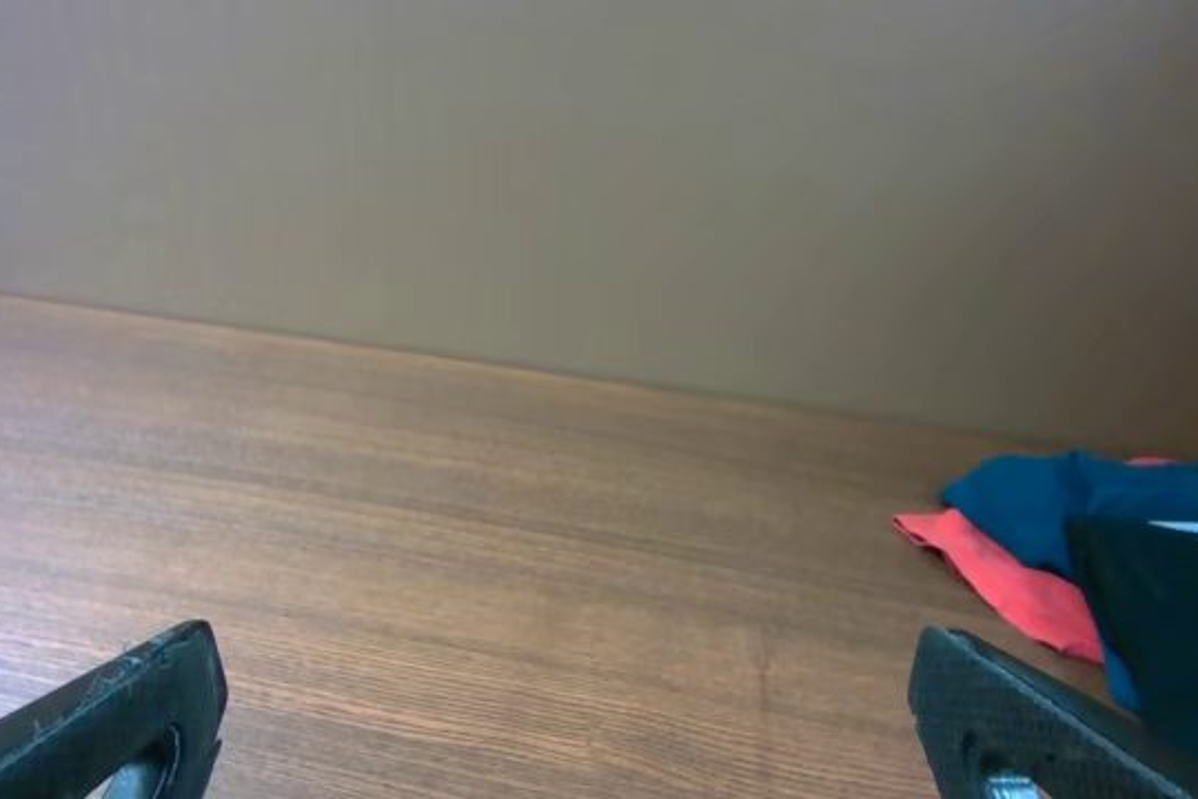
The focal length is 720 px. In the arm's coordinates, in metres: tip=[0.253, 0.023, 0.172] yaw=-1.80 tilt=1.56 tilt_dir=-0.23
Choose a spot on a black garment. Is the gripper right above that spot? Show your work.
Black garment: pixel (1194, 595)
Where the gripper would land: below the picture
Offset right in the picture ≈ 0.312 m
Offset up in the picture ≈ 0.204 m
Picture right, in the arm's axes = (cos(yaw), sin(yaw)) = (cos(-1.80), sin(-1.80)) = (-0.227, -0.974)
Picture up, in the arm's axes = (-sin(yaw), cos(yaw)) = (0.974, -0.227)
Move = offset right × picture right + offset up × picture up = 0.312 × (-0.227, -0.974) + 0.204 × (0.974, -0.227) = (0.128, -0.350) m
New position = tip + move = (0.253, 0.023) + (0.128, -0.350) = (0.381, -0.327) m
Length of the move = √(0.128² + (-0.350)²) = 0.373 m
Lined up (within 0.02 m)? 0.373 ≥ 0.02, so no
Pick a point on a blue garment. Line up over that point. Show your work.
Blue garment: pixel (1021, 491)
Where the gripper would land: below the picture
Offset right in the picture ≈ 0.288 m
Offset up in the picture ≈ 0.310 m
Picture right, in the arm's axes = (cos(yaw), sin(yaw)) = (cos(-1.80), sin(-1.80)) = (-0.227, -0.974)
Picture up, in the arm's axes = (-sin(yaw), cos(yaw)) = (0.974, -0.227)
Move = offset right × picture right + offset up × picture up = 0.288 × (-0.227, -0.974) + 0.310 × (0.974, -0.227) = (0.237, -0.351) m
New position = tip + move = (0.253, 0.023) + (0.237, -0.351) = (0.490, -0.328) m
Length of the move = √(0.237² + (-0.351)²) = 0.424 m
Already lined up (within 0.02 m)? 0.424 ≥ 0.02, so no
